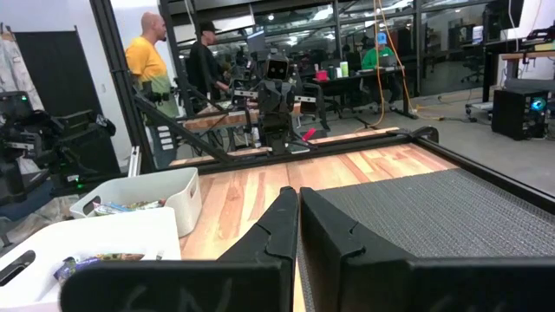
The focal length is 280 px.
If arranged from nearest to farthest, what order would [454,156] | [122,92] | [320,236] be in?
1. [320,236]
2. [454,156]
3. [122,92]

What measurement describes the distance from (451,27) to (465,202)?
199.09 inches

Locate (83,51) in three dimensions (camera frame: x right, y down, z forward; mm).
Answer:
(-1818, -966, 2654)

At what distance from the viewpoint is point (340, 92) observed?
431.9 centimetres

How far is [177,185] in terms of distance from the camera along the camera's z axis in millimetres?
570

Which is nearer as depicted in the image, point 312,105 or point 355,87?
point 312,105

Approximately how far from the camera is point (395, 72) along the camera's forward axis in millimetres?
4436

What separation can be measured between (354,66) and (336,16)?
869 millimetres

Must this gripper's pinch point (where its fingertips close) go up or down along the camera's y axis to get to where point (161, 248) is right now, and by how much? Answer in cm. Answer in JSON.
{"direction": "down", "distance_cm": 10.5}

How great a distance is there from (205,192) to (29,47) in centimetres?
272.1

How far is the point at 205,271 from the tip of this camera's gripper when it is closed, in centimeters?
7.7

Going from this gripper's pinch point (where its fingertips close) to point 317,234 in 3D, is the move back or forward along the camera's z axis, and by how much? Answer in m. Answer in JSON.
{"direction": "back", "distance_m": 0.034}

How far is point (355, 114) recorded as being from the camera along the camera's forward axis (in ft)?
16.433

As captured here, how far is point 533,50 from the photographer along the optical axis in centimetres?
297.1

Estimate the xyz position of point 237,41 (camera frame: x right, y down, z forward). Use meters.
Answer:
(-0.638, -1.874, 4.703)

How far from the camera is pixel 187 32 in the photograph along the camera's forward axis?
16.381 feet

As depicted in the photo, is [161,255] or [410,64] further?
[410,64]

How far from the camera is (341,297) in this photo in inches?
2.38

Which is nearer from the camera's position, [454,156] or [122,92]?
[454,156]

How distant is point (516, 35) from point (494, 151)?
1756 mm

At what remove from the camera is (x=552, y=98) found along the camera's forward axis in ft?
9.184

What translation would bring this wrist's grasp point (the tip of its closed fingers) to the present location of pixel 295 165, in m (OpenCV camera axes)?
(0.041, 0.012, 0.629)

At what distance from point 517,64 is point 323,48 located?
8.316 ft

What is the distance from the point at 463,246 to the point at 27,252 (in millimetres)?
563

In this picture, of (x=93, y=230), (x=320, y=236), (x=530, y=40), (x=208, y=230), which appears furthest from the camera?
(x=530, y=40)

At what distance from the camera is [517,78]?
3.273m

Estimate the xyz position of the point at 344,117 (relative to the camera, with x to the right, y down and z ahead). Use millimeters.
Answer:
(1219, -635, 4977)
